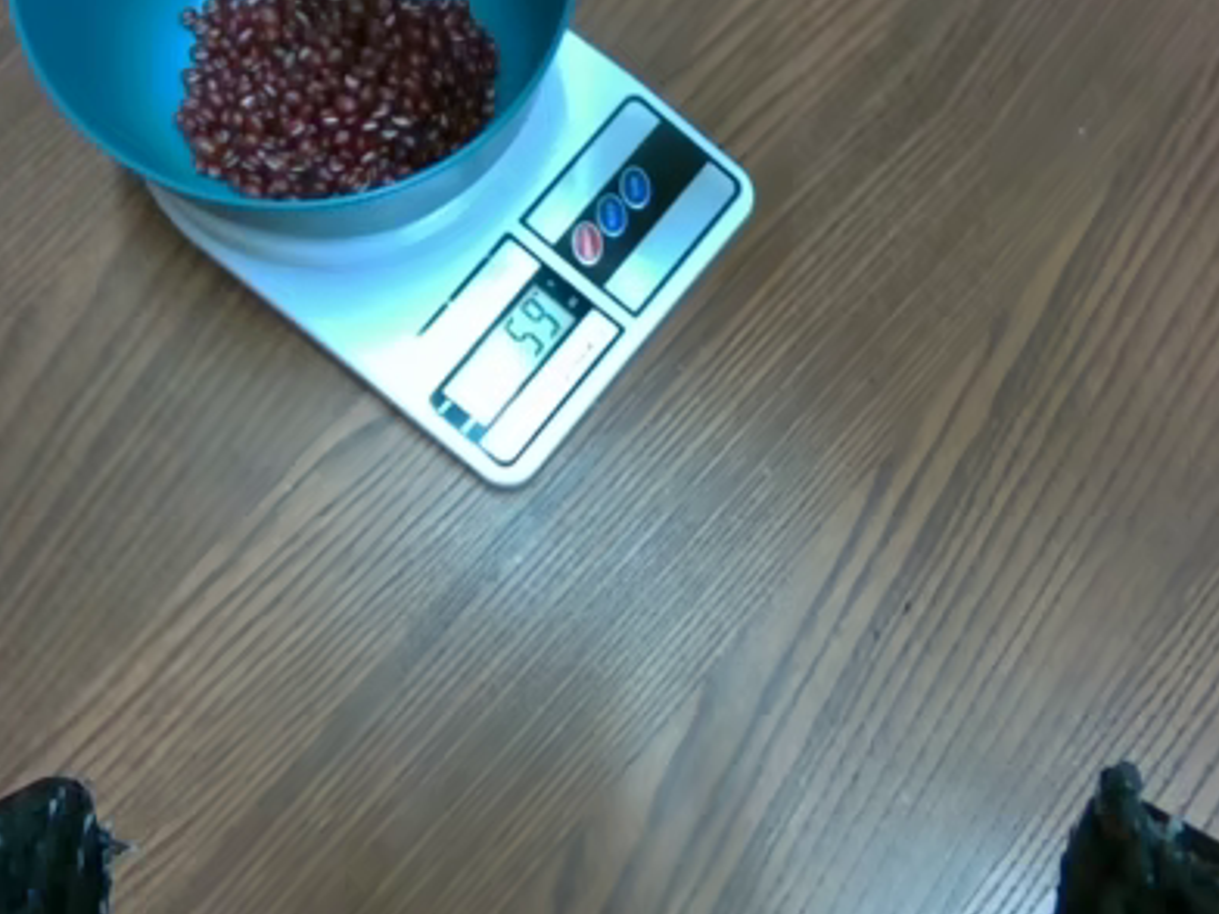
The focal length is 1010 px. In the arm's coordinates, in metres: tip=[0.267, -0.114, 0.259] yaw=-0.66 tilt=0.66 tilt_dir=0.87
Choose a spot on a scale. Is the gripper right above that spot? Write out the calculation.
Scale: pixel (486, 309)
Spot straight below the gripper: (566, 728)
Offset right in the picture ~ -0.031 m
Offset up in the picture ~ 0.147 m
Picture right, in the arm's axes = (cos(yaw), sin(yaw)) = (cos(-0.66), sin(-0.66)) = (0.790, -0.613)
Picture up, in the arm's axes = (-sin(yaw), cos(yaw)) = (0.613, 0.790)
Move = offset right * picture right + offset up * picture up = -0.031 * (0.790, -0.613) + 0.147 * (0.613, 0.790) = (0.066, 0.135) m
Target = tip + move = (0.267, -0.114) + (0.066, 0.135) = (0.333, 0.021) m
Length of the move = sqrt(0.066**2 + 0.135**2) = 0.150 m
Lined up (within 0.02 m)? 0.150 >= 0.02, so no
